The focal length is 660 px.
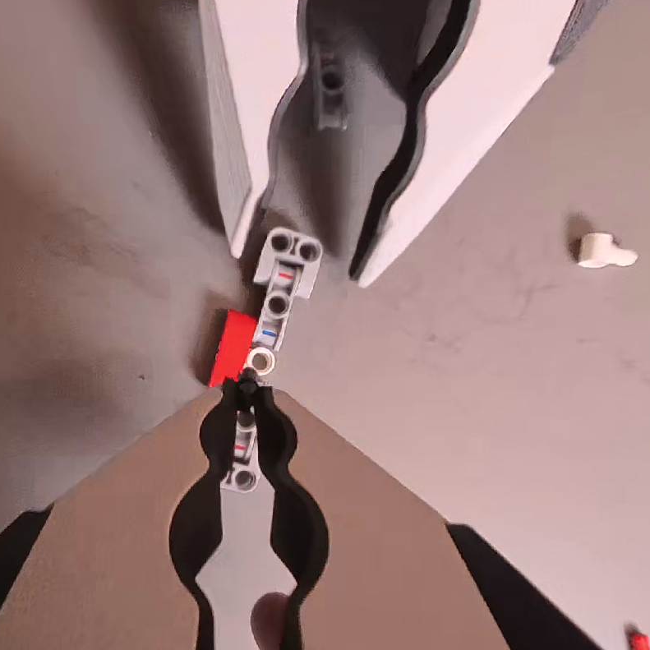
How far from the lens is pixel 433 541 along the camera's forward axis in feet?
0.29

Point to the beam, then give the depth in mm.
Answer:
[276,313], 187 mm

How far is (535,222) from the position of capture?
0.698 ft

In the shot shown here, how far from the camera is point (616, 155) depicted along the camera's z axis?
22.1cm

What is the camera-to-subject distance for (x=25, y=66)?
0.609 feet

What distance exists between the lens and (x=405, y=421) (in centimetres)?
19.5

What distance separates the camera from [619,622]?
0.658ft
